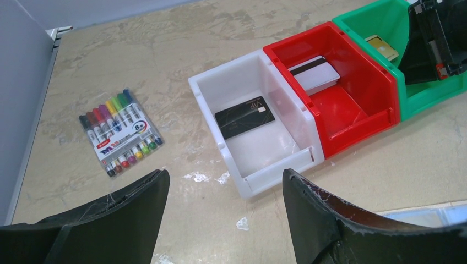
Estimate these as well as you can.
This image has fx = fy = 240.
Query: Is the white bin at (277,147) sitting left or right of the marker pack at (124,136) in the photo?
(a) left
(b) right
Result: b
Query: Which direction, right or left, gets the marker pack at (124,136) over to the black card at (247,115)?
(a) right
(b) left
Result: a
